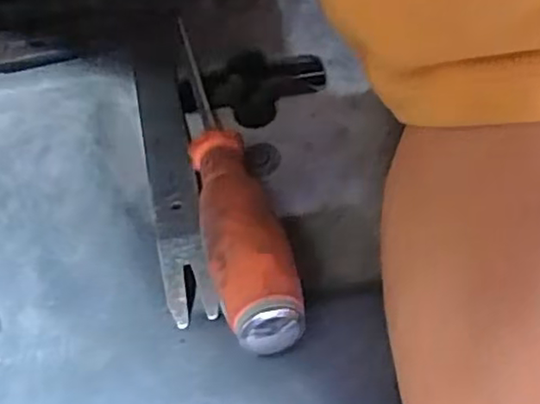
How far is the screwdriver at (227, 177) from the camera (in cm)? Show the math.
Edge pixels: (179, 20), (289, 349)
True size parallel to the image plane ~ 16.0 cm
Size in the image = sqrt((289 - 179)**2 + (349 - 20)**2) = 347 px
Focal length ~ 660 px
Depth = focal length * true size / size in the image = 660 * 16.0 / 347 = 30.4 cm
